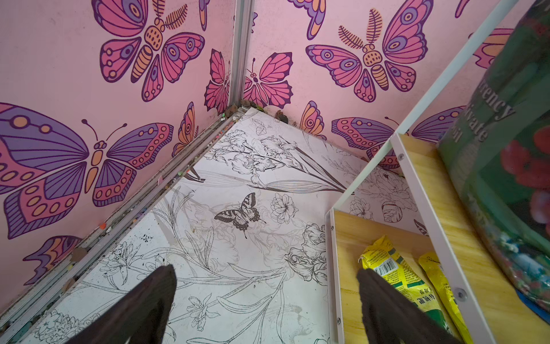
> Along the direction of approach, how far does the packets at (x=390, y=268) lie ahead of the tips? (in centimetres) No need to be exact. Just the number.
12
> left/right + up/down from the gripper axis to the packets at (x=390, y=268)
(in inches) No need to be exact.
right: 7 / down: 6
